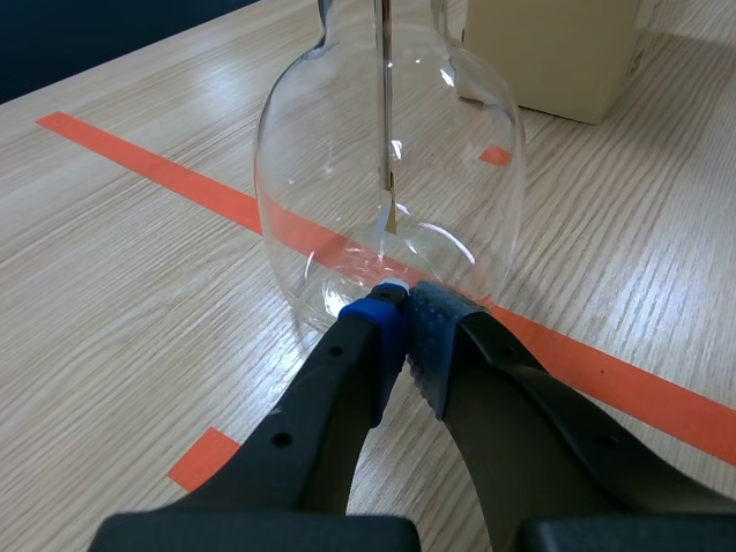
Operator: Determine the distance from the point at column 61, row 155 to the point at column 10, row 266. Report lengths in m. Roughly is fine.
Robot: 0.11m
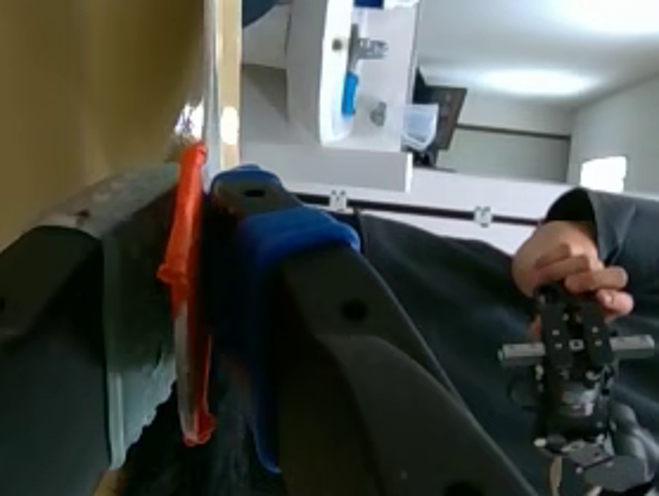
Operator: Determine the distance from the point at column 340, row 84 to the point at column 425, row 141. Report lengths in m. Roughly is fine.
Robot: 0.33m
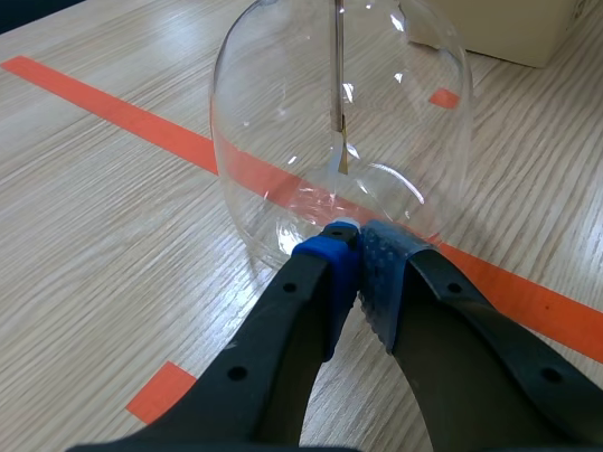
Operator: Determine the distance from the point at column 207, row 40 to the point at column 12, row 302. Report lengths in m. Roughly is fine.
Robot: 0.24m
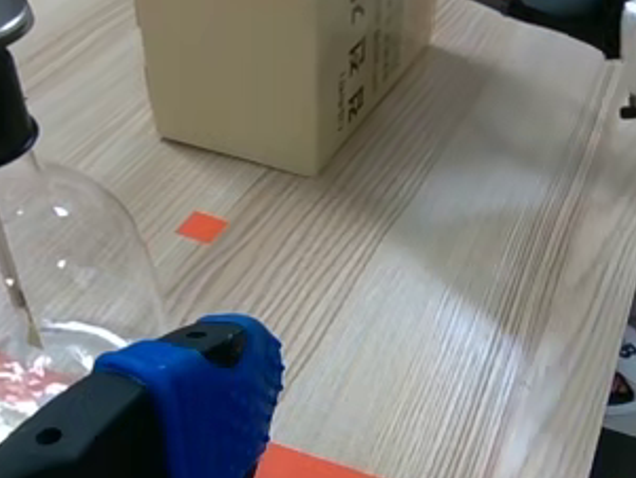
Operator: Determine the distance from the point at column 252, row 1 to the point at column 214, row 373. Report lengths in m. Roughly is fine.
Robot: 0.32m
